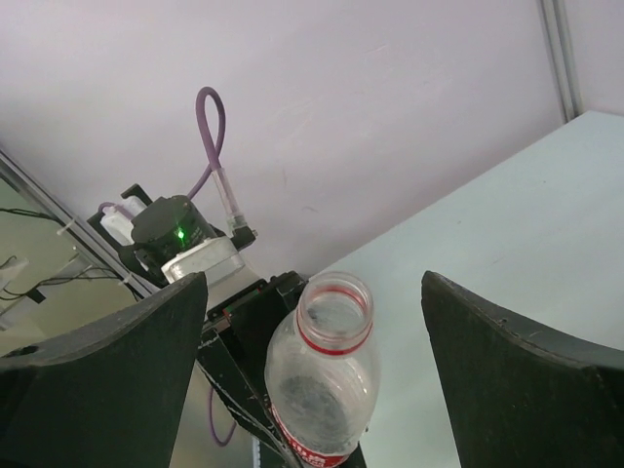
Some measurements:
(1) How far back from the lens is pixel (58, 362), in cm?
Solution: Its depth is about 6.6 centimeters.
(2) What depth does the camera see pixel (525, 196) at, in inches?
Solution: About 27.7 inches from the camera.
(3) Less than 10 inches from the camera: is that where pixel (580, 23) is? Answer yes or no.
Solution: No.
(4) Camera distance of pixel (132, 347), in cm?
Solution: It's roughly 8.9 centimeters from the lens.
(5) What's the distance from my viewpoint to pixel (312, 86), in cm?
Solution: It's 73.7 centimeters away.
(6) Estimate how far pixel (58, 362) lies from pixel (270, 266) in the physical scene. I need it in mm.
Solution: It's about 843 millimeters.
